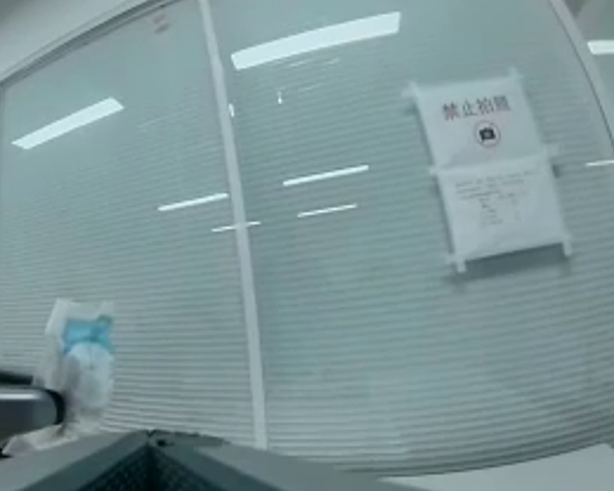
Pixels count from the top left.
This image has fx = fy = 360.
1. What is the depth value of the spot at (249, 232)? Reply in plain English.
The spot at (249, 232) sits 101.0 centimetres from the camera.
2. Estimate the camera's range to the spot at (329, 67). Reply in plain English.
The distance from the camera to the spot at (329, 67) is 105.6 centimetres.
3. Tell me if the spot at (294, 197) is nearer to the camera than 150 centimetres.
yes
